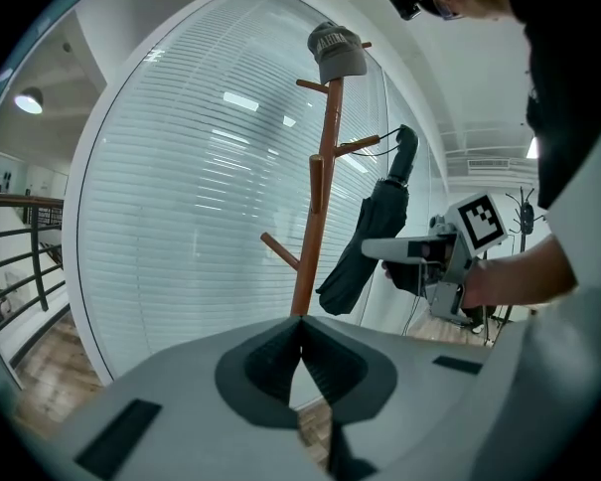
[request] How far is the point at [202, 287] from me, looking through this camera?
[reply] Close to 31.4 centimeters.
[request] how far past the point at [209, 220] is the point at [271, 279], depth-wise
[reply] About 10.9 centimeters further away.
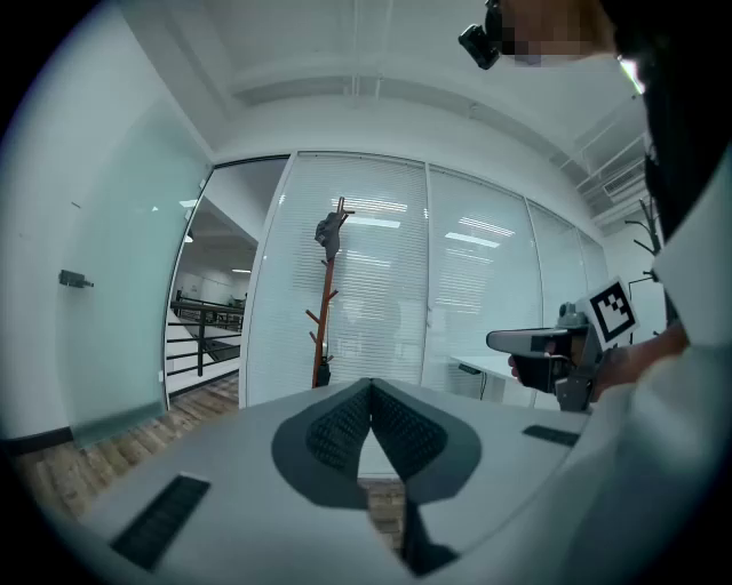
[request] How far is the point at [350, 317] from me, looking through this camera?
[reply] Close to 94.6 centimeters.
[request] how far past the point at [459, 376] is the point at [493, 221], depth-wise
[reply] About 20.1 centimeters further away.
